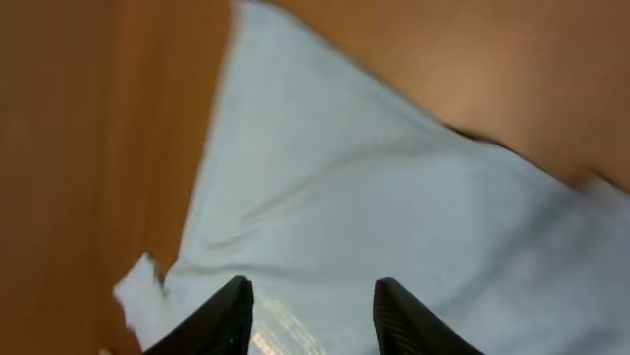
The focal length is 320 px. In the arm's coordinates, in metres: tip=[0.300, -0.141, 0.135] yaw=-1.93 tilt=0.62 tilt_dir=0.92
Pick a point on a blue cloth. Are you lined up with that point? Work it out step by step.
Blue cloth: pixel (395, 197)
Spot straight below the gripper: (439, 182)
Error right in the picture ~ -0.031 m
Error up in the picture ~ -0.017 m
Picture right, in the arm's axes = (cos(yaw), sin(yaw)) = (cos(-1.93), sin(-1.93)) = (-0.352, -0.936)
Picture up, in the arm's axes = (-sin(yaw), cos(yaw)) = (0.936, -0.352)
Move = error right * picture right + error up * picture up = -0.031 * (-0.352, -0.936) + (-0.017) * (0.936, -0.352) = (-0.005, 0.035) m
Target = tip + move = (0.300, -0.141) + (-0.005, 0.035) = (0.295, -0.106) m
Distance to move = sqrt((-0.005)**2 + 0.035**2) = 0.035 m
Lined up (within 0.02 m)? 0.035 >= 0.02, so no
